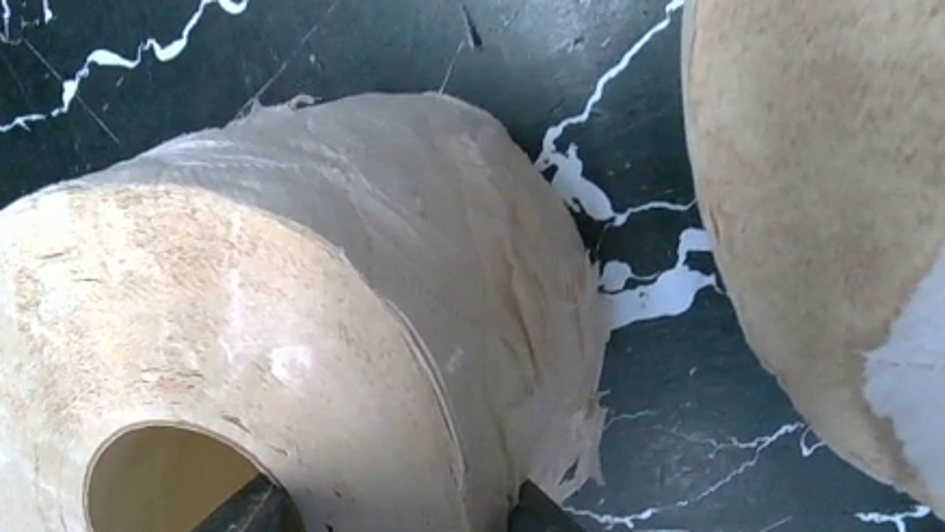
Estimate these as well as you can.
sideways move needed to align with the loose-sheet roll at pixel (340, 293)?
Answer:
0.7 cm left.
